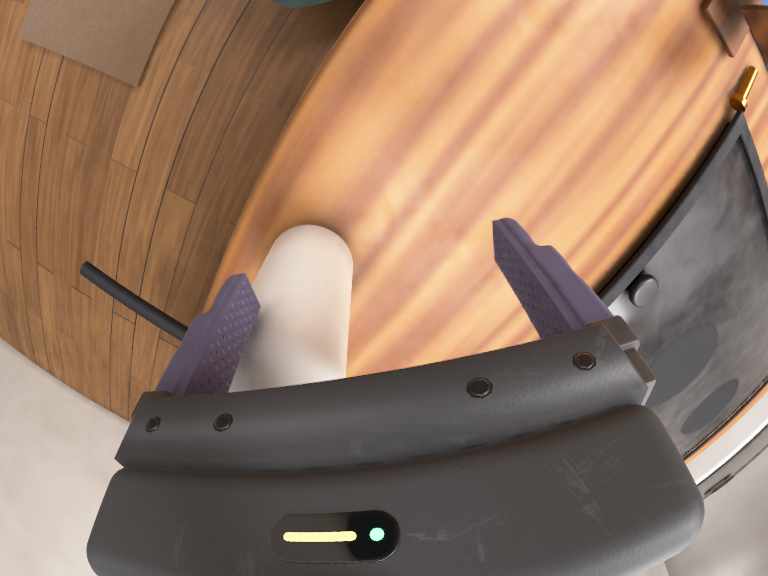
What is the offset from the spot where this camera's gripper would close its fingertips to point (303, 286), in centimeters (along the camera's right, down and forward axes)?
(-3.7, 0.9, 3.6)

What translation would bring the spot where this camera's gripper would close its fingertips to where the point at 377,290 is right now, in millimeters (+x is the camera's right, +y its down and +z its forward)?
(1, 12, 144)

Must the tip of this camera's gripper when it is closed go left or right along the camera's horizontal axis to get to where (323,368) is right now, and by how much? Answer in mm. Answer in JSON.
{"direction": "left", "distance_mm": 21}

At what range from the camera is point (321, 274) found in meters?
0.21

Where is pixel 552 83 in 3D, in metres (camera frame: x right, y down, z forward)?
(0.122, -0.148, 0.205)

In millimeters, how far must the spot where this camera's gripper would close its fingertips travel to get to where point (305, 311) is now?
44

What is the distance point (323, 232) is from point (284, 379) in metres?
0.14

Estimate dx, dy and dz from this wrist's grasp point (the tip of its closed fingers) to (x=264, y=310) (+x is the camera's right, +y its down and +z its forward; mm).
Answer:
(-52, 21, 15)

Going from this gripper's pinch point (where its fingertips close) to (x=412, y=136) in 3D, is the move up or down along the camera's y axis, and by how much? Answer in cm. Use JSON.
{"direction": "up", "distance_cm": 9.5}

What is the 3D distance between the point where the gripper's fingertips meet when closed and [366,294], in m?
0.15

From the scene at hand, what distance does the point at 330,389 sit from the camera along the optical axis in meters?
0.07

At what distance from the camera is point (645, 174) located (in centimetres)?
24.1

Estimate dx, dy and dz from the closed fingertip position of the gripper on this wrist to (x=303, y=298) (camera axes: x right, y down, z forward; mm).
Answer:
(-35, 15, 28)

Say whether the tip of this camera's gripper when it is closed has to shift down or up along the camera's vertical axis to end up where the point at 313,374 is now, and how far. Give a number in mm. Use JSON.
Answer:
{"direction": "down", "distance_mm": 49}

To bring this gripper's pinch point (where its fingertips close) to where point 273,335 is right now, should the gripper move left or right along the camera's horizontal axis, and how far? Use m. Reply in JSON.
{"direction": "left", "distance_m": 0.043}

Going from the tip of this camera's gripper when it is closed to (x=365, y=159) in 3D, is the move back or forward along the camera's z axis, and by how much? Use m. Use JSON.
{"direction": "forward", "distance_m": 0.084}

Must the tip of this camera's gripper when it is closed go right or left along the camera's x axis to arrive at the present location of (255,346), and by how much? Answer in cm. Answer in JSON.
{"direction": "left", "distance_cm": 5.0}

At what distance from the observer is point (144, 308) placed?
0.28 m

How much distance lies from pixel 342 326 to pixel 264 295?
0.05 meters
